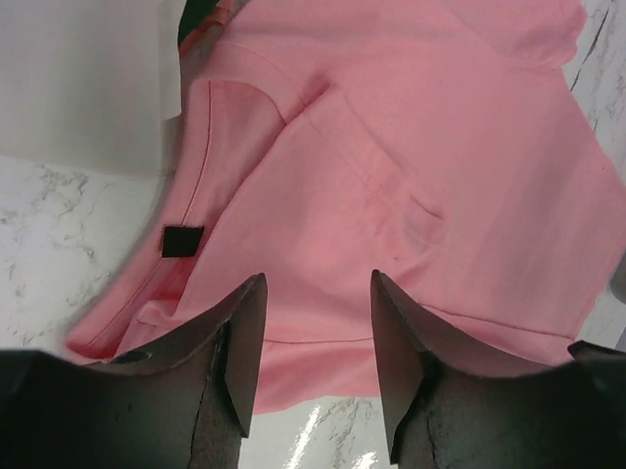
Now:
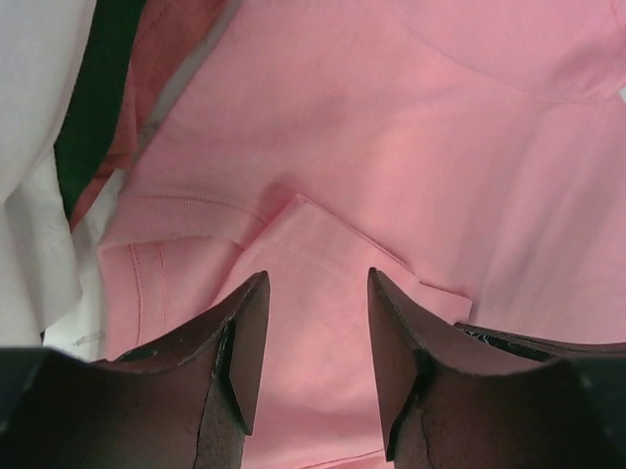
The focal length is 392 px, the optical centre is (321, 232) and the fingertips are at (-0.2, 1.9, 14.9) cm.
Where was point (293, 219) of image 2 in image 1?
[327, 107]
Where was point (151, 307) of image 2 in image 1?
[215, 153]
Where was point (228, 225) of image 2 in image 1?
[281, 96]
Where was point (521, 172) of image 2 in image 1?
[491, 120]
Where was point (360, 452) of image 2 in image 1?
[354, 336]
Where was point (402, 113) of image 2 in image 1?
[413, 43]
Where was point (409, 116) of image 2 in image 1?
[417, 47]
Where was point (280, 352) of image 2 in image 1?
[301, 226]
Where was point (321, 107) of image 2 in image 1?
[360, 17]
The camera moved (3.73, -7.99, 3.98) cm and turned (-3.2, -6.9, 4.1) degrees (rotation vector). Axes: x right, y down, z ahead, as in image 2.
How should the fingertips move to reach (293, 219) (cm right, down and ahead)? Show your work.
In image 1: (327, 107)
Lens distortion: small
With the camera's turn undone = (327, 107) rotated by (3.2, 6.9, -4.1) degrees = (365, 79)
Disparity in y = 79 - 219 = -140 px
Pixels from centre = 79 - 232 = -153 px
Depth = (focal length * move down - pixels from centre * move ahead) / disparity = (392 * (-7.99) - (-153) * 3.98) / (-140) = (-3132.08 - (-608.94)) / (-140) = -2523.14 / (-140) = 18.0 cm
Right of the camera = (x - centre x) * depth / focal length = (293 - 321) * 18.0 / 392 = -1.3 cm
Down from the camera = (y - centre y) * depth / focal length = (219 - 232) * 18.0 / 392 = -0.6 cm
Offset = (right, down, depth) - fingertips = (-1.3, -0.6, 18.0) - (-0.2, 1.9, 14.9) = (-1.1, -2.5, 3.1) cm
Between the fingers? no
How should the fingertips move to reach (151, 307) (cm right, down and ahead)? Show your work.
In image 1: (215, 153)
Lens distortion: small
With the camera's turn undone = (215, 153) rotated by (3.2, 6.9, -4.1) degrees = (257, 138)
Disparity in y = 138 - 307 = -169 px
Pixels from centre = 138 - 232 = -94 px
Depth = (focal length * move down - pixels from centre * move ahead) / disparity = (392 * (-7.99) - (-94) * 3.98) / (-169) = (-3132.08 - (-374.12)) / (-169) = -2757.96 / (-169) = 16.3 cm
Right of the camera = (x - centre x) * depth / focal length = (151 - 321) * 16.3 / 392 = -7.1 cm
Down from the camera = (y - centre y) * depth / focal length = (307 - 232) * 16.3 / 392 = 3.1 cm
Offset = (right, down, depth) - fingertips = (-7.1, 3.1, 16.3) - (-0.2, 1.9, 14.9) = (-6.9, 1.2, 1.4) cm
Between the fingers? no
